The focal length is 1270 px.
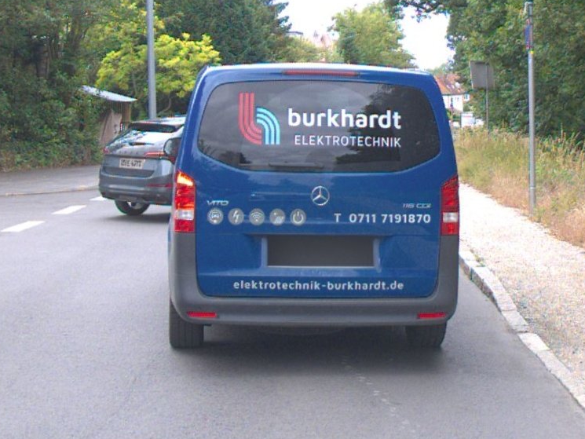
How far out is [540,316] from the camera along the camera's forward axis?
32.5ft

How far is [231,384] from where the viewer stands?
766 centimetres

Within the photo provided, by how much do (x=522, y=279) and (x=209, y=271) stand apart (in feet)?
14.9

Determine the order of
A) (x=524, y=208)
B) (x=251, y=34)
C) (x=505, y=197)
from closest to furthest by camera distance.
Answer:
(x=524, y=208) < (x=505, y=197) < (x=251, y=34)

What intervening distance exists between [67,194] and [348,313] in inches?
712

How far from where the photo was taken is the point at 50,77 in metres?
37.3

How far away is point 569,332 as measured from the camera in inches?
360

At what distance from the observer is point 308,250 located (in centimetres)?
770

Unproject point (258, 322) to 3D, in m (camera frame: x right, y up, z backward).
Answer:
(-0.20, -0.58, -7.63)

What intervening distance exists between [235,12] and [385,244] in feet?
170

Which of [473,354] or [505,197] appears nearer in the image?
[473,354]

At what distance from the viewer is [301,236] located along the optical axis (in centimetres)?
766

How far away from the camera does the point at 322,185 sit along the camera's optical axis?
7540mm

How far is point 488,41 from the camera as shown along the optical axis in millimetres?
37866

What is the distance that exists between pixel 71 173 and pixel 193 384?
23.2m

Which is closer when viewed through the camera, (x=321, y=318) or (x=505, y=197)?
(x=321, y=318)

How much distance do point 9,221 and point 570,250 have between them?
8753 millimetres

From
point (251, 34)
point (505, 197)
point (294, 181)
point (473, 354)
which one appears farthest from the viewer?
point (251, 34)

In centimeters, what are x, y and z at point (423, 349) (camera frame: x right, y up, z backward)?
(87, -82, -848)

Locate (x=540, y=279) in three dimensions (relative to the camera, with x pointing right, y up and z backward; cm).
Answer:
(222, -51, -1137)

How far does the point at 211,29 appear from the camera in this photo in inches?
2305

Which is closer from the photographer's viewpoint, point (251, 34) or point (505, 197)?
point (505, 197)

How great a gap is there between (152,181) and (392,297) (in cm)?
1047
